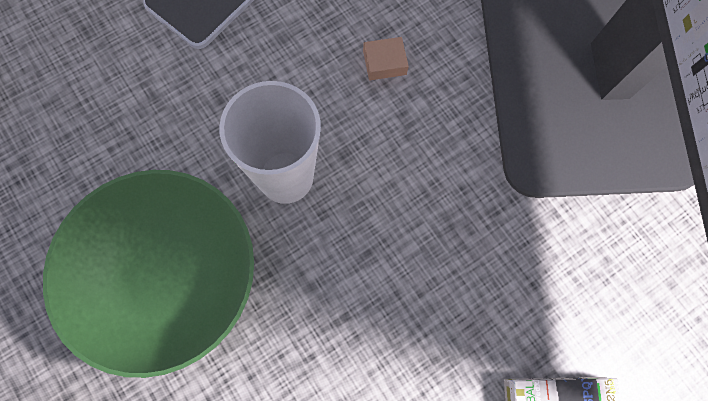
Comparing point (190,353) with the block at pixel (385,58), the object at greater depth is the block at pixel (385,58).
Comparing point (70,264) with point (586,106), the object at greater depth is point (586,106).
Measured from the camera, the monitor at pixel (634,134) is 46.5 cm away.
